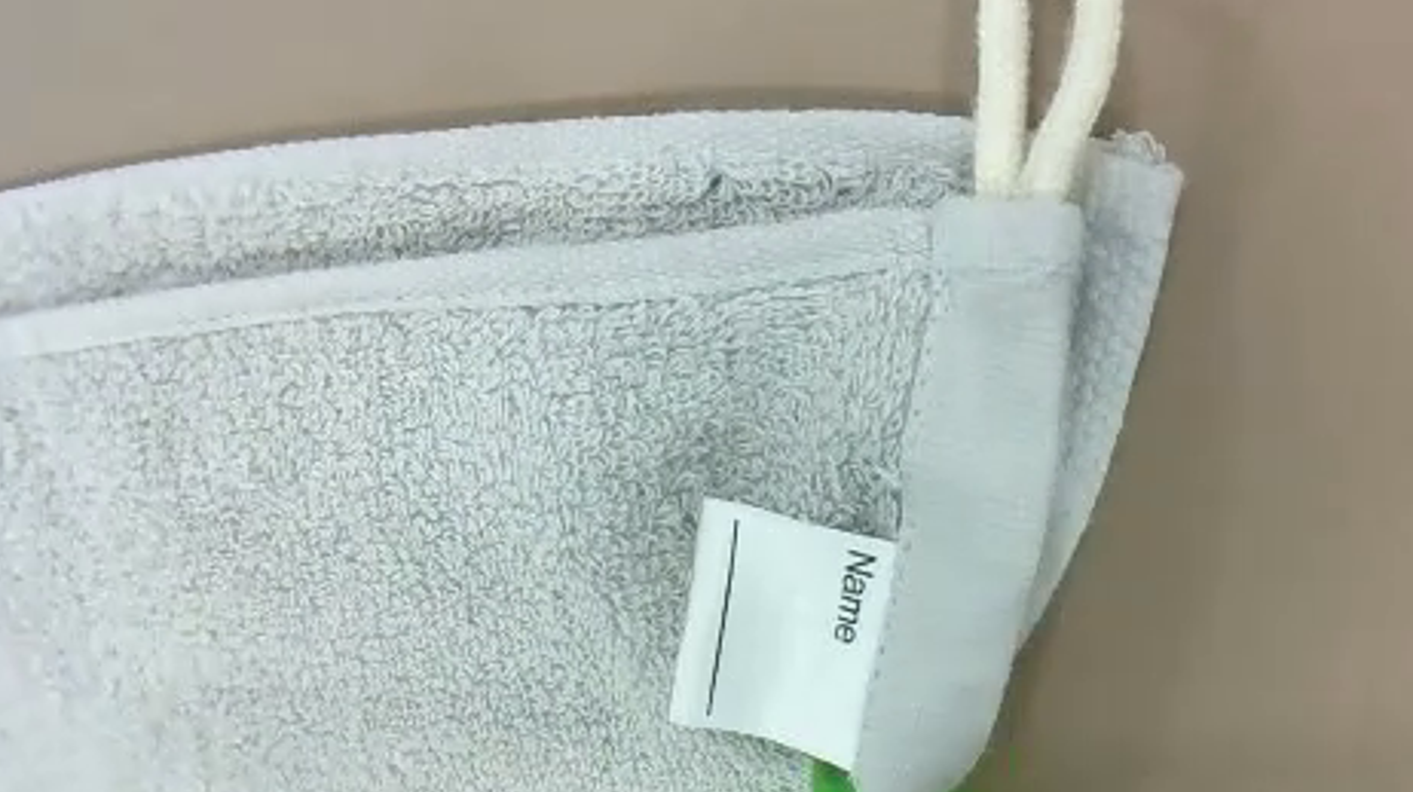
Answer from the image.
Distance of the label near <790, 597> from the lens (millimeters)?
Its depth is about 133 mm.
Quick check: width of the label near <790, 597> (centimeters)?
That'd be about 2.4 cm.
